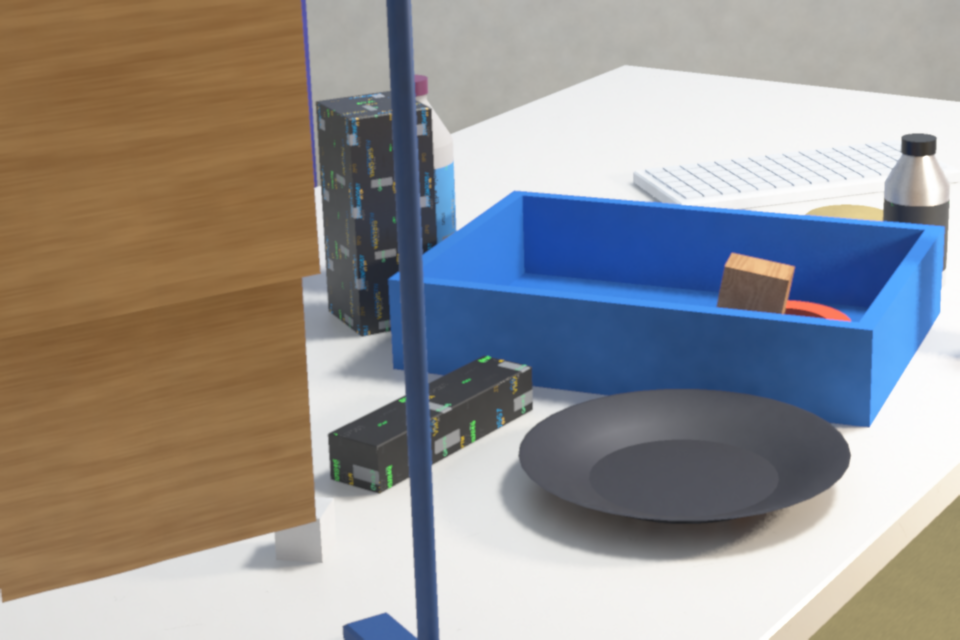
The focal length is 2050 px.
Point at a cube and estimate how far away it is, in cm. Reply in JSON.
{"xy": [755, 285], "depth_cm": 156.5}
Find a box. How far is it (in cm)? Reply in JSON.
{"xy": [366, 204], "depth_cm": 165.9}
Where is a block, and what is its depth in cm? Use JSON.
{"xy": [309, 536], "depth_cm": 129.6}
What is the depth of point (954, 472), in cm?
141.6
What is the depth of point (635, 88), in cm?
249.4
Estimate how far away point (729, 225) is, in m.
1.736
